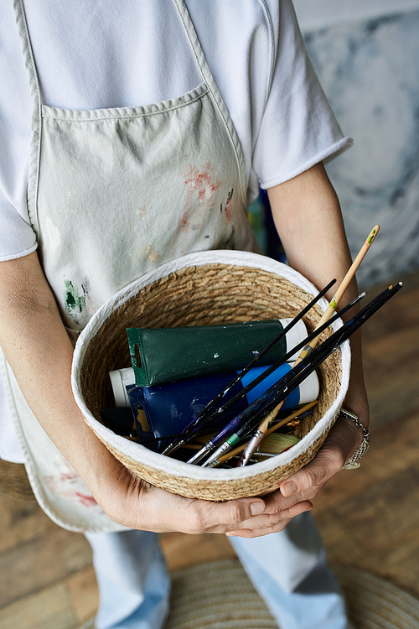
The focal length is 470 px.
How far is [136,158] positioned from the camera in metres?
0.43

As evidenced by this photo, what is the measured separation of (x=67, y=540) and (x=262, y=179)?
0.87m

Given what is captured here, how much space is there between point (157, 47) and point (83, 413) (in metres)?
0.32

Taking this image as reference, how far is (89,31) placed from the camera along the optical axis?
1.28 feet

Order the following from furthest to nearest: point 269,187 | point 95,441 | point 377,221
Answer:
point 377,221
point 269,187
point 95,441

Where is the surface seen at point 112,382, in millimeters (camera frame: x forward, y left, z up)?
(486, 101, -71)

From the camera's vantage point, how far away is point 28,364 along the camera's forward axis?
17.4 inches

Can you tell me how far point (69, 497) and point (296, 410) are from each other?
0.35 meters

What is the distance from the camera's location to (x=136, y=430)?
1.52ft

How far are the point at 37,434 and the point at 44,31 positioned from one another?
44 centimetres

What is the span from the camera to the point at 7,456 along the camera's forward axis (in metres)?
0.63

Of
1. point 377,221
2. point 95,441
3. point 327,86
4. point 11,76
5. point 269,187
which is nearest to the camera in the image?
point 11,76

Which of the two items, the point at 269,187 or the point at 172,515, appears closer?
the point at 172,515

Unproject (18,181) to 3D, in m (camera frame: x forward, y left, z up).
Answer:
(0.40, 0.16, 0.11)

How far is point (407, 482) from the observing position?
1.05 m

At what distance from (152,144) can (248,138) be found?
11cm

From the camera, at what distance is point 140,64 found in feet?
1.37

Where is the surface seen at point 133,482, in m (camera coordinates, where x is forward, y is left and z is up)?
(0.44, 0.07, -0.16)

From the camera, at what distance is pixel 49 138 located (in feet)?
1.30

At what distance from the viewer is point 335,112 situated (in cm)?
107

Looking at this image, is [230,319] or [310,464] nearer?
[310,464]

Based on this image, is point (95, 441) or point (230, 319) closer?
point (95, 441)

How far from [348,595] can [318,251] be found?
74cm
